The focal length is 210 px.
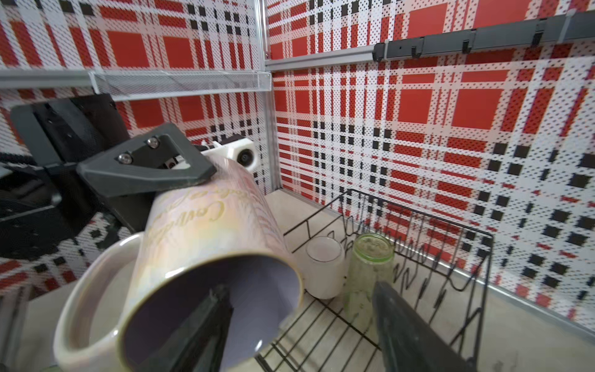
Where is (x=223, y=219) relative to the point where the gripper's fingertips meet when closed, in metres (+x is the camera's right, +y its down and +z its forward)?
(-0.038, -0.033, 0.009)

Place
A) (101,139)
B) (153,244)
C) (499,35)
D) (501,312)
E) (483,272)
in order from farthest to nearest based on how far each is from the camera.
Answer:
(483,272) > (501,312) > (499,35) > (101,139) > (153,244)

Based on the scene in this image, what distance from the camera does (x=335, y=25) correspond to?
0.550 meters

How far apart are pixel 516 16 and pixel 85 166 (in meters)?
0.580

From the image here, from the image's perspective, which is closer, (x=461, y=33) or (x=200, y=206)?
(x=200, y=206)

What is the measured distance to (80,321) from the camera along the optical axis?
0.393ft

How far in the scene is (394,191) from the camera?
1.962 ft

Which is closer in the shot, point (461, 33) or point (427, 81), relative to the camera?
point (461, 33)

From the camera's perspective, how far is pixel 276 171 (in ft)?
3.063

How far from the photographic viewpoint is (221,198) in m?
0.119

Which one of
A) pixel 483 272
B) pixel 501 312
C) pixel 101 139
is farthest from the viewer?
pixel 483 272

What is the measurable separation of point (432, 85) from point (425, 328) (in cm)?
51.0

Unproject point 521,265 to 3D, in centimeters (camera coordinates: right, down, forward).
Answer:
(47.3, 16.9, 44.6)

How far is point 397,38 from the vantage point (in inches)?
18.19

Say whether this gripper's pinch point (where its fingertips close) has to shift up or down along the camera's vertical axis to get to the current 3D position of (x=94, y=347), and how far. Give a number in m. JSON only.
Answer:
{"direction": "down", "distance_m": 0.026}

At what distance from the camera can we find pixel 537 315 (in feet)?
1.303

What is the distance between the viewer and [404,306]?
0.259ft

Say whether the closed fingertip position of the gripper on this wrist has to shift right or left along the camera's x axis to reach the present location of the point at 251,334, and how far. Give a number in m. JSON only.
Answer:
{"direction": "left", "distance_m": 0.028}

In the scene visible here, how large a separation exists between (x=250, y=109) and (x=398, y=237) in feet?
2.165

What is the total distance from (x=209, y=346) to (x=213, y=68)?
75.1cm

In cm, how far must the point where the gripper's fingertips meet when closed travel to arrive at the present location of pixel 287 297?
3.2

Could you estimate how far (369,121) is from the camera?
57.9 centimetres

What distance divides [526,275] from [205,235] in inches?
25.72

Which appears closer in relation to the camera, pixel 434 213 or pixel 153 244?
pixel 153 244

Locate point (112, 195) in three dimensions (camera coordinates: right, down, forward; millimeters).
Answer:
(-128, 8, 140)

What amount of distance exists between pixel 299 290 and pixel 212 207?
0.063m

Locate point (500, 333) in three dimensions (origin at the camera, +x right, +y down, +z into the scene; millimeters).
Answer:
(350, 251, 367)
